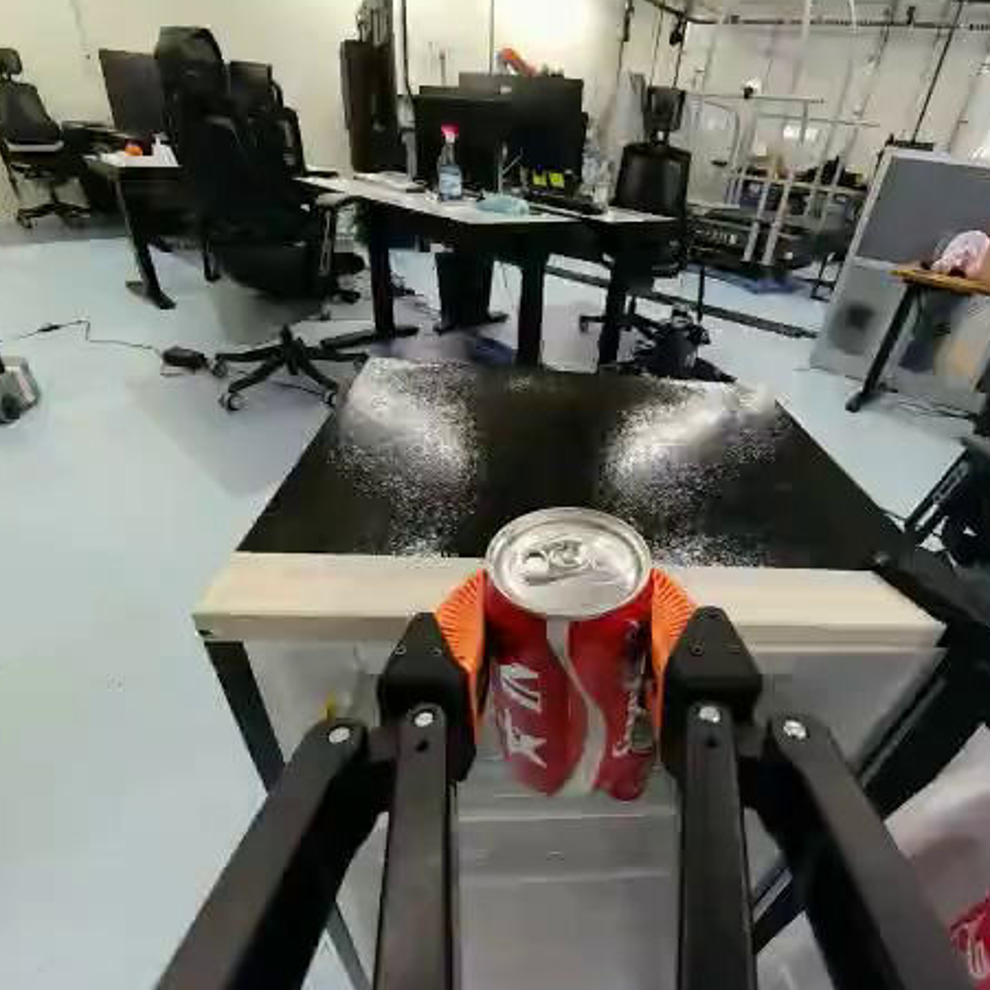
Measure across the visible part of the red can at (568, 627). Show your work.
Real size ≈ 11.3 cm
Opposite edges: (567, 508), (570, 793)
Size in pixels = √((570 - 567)² + (793 - 508)²) = 285 px
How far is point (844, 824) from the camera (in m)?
0.100
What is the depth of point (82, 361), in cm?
233.4
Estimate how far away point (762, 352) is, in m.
3.593
